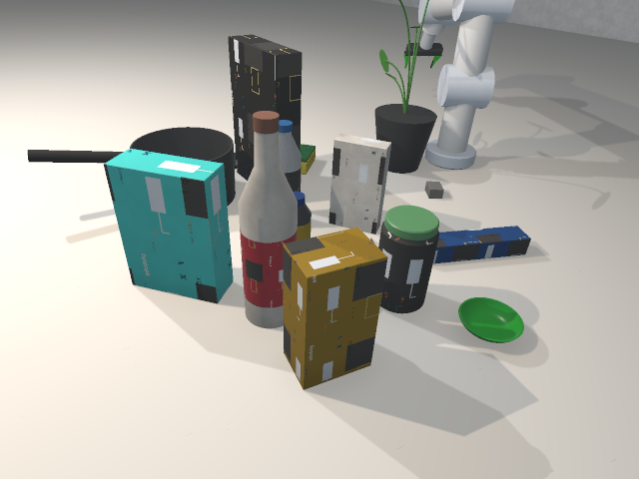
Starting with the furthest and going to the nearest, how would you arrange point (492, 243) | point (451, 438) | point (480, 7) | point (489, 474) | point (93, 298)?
point (480, 7) > point (492, 243) > point (93, 298) > point (451, 438) > point (489, 474)

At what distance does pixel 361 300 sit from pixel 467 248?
35.0cm

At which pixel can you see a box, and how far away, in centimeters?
(358,182), 82.5 centimeters

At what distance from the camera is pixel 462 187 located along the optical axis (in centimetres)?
105.7

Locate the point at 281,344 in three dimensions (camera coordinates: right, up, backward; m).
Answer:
(-0.053, -0.146, -0.627)

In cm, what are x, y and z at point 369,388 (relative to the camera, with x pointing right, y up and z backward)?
(6.4, -18.9, -57.2)

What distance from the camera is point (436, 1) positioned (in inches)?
49.47

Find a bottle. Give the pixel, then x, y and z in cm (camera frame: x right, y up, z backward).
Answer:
(266, 226), at (-6.6, 1.7, -55.4)

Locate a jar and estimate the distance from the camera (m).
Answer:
(407, 256), 0.623 m

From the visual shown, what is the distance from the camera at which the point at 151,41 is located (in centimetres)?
226.4

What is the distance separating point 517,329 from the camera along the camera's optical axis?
651 mm

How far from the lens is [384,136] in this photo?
1060mm

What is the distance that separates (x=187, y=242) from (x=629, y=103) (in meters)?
1.80

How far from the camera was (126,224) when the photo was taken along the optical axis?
0.65 m

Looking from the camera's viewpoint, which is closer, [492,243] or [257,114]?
[257,114]

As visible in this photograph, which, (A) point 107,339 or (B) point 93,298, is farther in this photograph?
(B) point 93,298

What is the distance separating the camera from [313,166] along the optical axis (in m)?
1.12

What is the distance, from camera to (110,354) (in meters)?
0.60

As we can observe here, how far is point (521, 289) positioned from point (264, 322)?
429 mm

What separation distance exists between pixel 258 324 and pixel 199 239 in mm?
147
